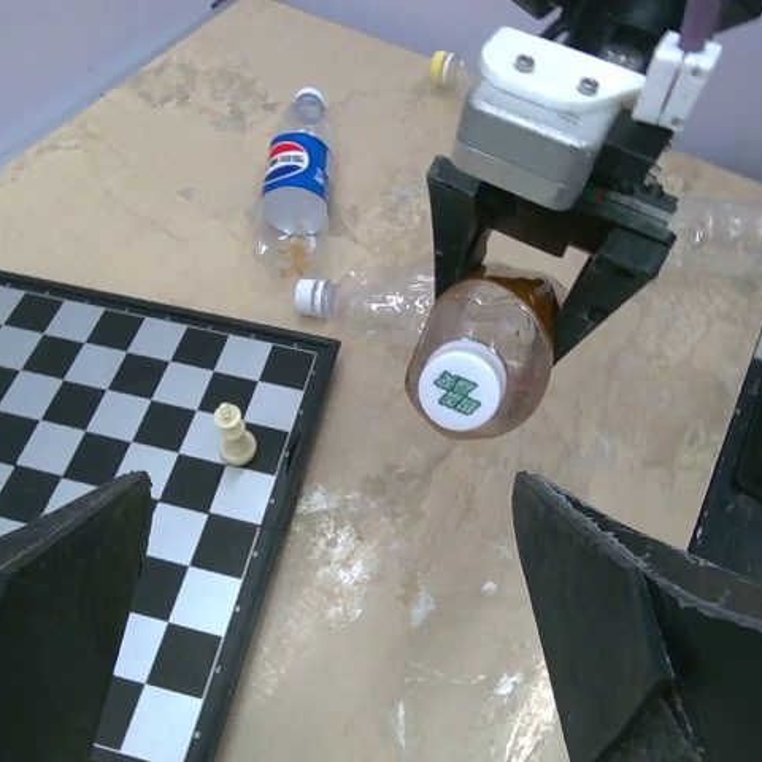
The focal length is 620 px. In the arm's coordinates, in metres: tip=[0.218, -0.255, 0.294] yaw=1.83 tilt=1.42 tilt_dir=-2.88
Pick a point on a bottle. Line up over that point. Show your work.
Bottle: at (292, 215)
Where the gripper would land: (348, 673)
Offset right in the picture ≈ -0.049 m
Offset up in the picture ≈ 0.346 m
Picture right, in the arm's axes = (cos(yaw), sin(yaw)) = (cos(1.83), sin(1.83)) = (-0.256, 0.967)
Picture up, in the arm's axes = (-sin(yaw), cos(yaw)) = (-0.967, -0.256)
Move = offset right × picture right + offset up × picture up = -0.049 × (-0.256, 0.967) + 0.346 × (-0.967, -0.256) = (-0.322, -0.136) m
New position = tip + move = (0.218, -0.255) + (-0.322, -0.136) = (-0.104, -0.391) m
Distance to move = √((-0.322)² + (-0.136)²) = 0.350 m
Lined up to begin with (within 0.02 m)? 0.350 ≥ 0.02, so no
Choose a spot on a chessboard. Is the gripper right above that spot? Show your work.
Chessboard: at (45, 389)
Where the gripper would land: (348, 673)
Offset right in the picture ≈ -0.225 m
Offset up in the picture ≈ 0.188 m
Picture right, in the arm's axes = (cos(yaw), sin(yaw)) = (cos(1.83), sin(1.83)) = (-0.256, 0.967)
Picture up, in the arm's axes = (-sin(yaw), cos(yaw)) = (-0.967, -0.256)
Move = offset right × picture right + offset up × picture up = -0.225 × (-0.256, 0.967) + 0.188 × (-0.967, -0.256) = (-0.124, -0.266) m
New position = tip + move = (0.218, -0.255) + (-0.124, -0.266) = (0.094, -0.521) m
Distance to move = √((-0.124)² + (-0.266)²) = 0.293 m
Lined up (within 0.02 m)? 0.293 ≥ 0.02, so no
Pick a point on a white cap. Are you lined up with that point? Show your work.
White cap: at (461, 384)
Where the gripper would land: (348, 673)
Offset right in the picture ≈ 0.043 m
Offset up in the picture ≈ 0.059 m
Picture right, in the arm's axes = (cos(yaw), sin(yaw)) = (cos(1.83), sin(1.83)) = (-0.256, 0.967)
Picture up, in the arm's axes = (-sin(yaw), cos(yaw)) = (-0.967, -0.256)
Move = offset right × picture right + offset up × picture up = 0.043 × (-0.256, 0.967) + 0.059 × (-0.967, -0.256) = (-0.068, 0.026) m
New position = tip + move = (0.218, -0.255) + (-0.068, 0.026) = (0.150, -0.229) m
Distance to move = √((-0.068)² + 0.026²) = 0.073 m
Lined up (within 0.02 m)? 0.073 ≥ 0.02, so no
